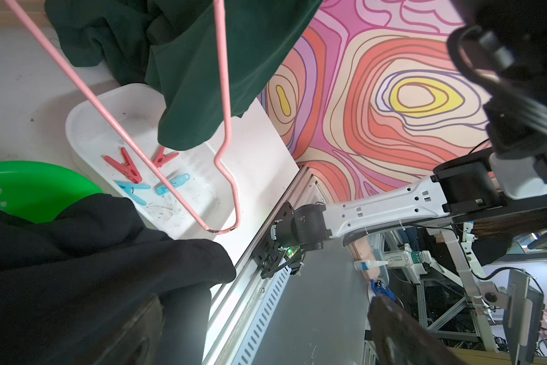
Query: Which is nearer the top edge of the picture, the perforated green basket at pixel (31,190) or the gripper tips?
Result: The perforated green basket at pixel (31,190) is closer to the top edge than the gripper tips.
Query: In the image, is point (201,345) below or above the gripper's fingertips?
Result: Point (201,345) appears below the gripper's fingertips in the image.
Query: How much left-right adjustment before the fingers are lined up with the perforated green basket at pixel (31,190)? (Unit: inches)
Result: 8.6 inches to the left.
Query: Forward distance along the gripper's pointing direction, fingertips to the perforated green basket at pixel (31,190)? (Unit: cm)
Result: I'd say 11.3 centimeters.
